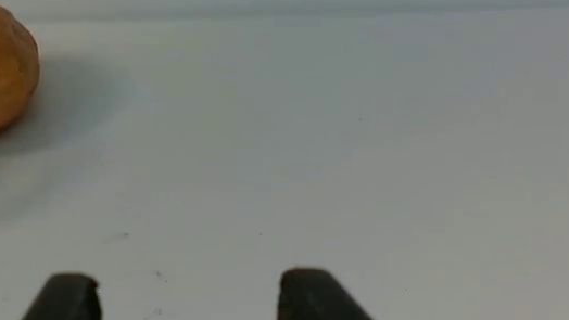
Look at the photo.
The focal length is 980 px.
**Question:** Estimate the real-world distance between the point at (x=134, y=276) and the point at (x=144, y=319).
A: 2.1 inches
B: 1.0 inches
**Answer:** B: 1.0 inches

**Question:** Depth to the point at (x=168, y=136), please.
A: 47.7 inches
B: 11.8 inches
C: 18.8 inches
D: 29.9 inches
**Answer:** C: 18.8 inches

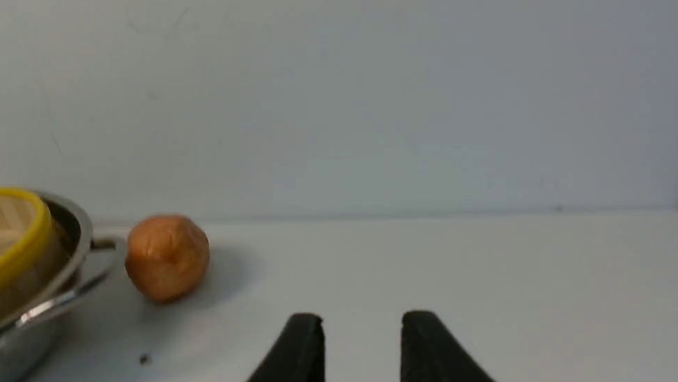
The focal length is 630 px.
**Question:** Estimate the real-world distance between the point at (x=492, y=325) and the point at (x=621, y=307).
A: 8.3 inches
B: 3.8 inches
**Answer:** B: 3.8 inches

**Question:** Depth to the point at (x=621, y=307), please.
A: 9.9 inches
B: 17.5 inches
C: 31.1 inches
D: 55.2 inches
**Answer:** B: 17.5 inches

